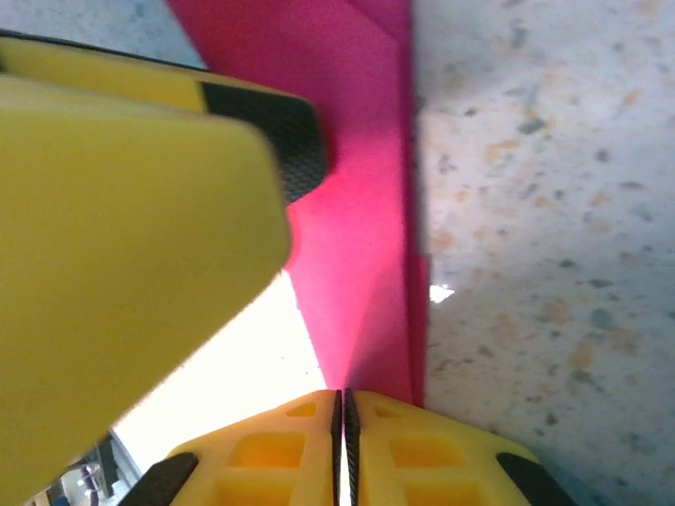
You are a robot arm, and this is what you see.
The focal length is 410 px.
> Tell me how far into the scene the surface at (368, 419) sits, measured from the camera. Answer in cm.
Maybe 7 cm.
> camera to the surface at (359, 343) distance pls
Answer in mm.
Somewhere near 88 mm.
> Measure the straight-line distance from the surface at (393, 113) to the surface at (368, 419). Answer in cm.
Best guess: 5 cm.
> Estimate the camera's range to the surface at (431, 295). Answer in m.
It's about 0.07 m away.
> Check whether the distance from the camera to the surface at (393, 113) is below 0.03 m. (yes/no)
no
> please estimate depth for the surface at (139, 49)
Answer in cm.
I'd estimate 13 cm.
